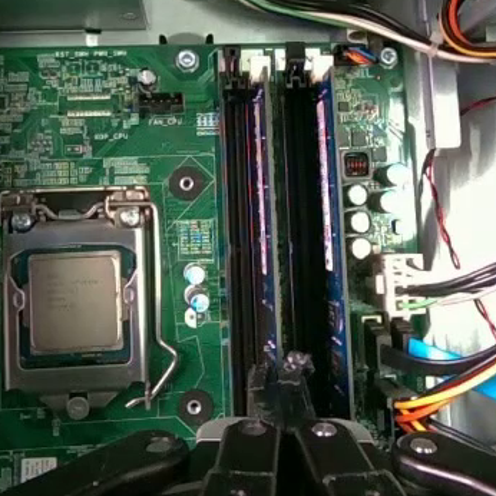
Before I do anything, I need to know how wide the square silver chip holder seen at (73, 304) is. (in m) 0.050 m
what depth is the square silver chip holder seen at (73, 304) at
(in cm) 18.5 cm
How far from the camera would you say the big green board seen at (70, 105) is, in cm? 19.8 cm
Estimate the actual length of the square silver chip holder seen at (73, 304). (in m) 0.072 m
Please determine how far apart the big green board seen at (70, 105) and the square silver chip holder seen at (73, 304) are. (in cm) 6.8 cm
